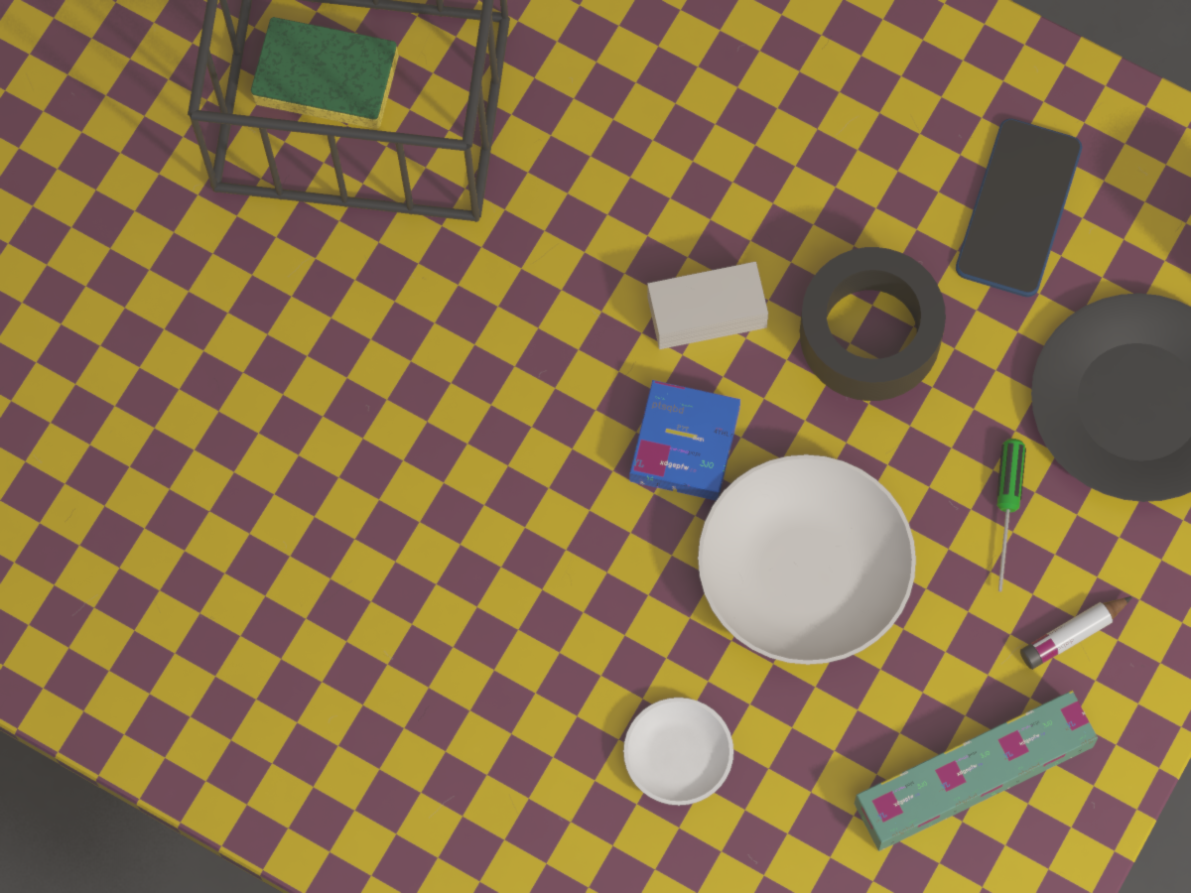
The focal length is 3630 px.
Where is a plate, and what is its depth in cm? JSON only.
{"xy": [1120, 396], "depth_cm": 293.8}
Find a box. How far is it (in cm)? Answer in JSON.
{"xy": [685, 440], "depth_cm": 290.9}
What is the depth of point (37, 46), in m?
3.050
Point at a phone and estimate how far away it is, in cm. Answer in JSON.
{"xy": [1018, 207], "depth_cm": 298.3}
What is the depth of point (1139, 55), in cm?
398.0
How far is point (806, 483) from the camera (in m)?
2.906
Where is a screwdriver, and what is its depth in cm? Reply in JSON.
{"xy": [1009, 486], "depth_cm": 290.1}
